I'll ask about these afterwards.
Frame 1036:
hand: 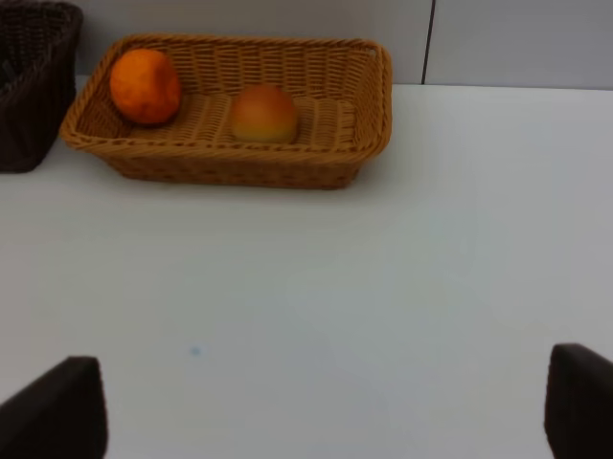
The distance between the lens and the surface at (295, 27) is 62 cm.
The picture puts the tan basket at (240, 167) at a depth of 51 cm.
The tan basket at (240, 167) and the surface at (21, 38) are 32 cm apart.
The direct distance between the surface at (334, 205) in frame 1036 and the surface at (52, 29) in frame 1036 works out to 37 cm.
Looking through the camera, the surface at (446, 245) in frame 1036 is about 49 cm away.
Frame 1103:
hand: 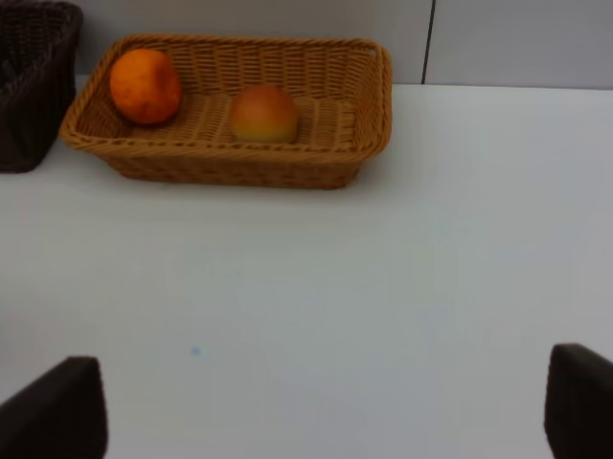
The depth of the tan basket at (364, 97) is 59 cm.
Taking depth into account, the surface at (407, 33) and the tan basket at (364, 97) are 9 cm apart.
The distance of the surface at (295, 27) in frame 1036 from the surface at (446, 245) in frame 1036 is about 29 cm.
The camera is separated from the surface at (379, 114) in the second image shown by 52 cm.
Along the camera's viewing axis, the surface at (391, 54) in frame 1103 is 63 cm out.
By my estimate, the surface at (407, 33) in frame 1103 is 61 cm from the camera.
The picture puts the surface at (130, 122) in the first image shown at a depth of 61 cm.
